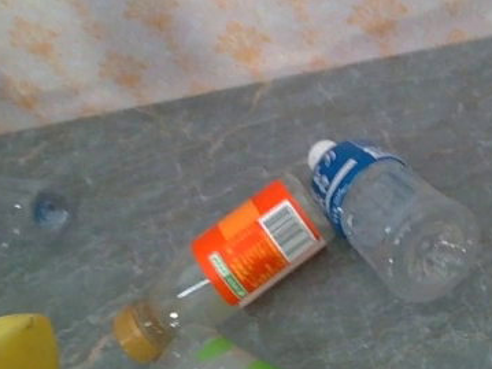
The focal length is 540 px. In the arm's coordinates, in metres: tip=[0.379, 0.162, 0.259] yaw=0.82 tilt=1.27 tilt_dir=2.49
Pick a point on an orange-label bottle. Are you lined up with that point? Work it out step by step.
Orange-label bottle: at (252, 247)
Spot straight below the gripper: below the picture
Offset right in the picture ≈ -0.105 m
Offset up in the picture ≈ 0.158 m
Picture right, in the arm's axes = (cos(yaw), sin(yaw)) = (cos(0.82), sin(0.82)) = (0.682, 0.731)
Picture up, in the arm's axes = (-sin(yaw), cos(yaw)) = (-0.731, 0.682)
Move = offset right × picture right + offset up × picture up = -0.105 × (0.682, 0.731) + 0.158 × (-0.731, 0.682) = (-0.187, 0.031) m
Target = tip + move = (0.379, 0.162) + (-0.187, 0.031) = (0.192, 0.193) m
Distance to move = √((-0.187)² + 0.031²) = 0.190 m
Lined up (within 0.02 m)? 0.190 ≥ 0.02, so no
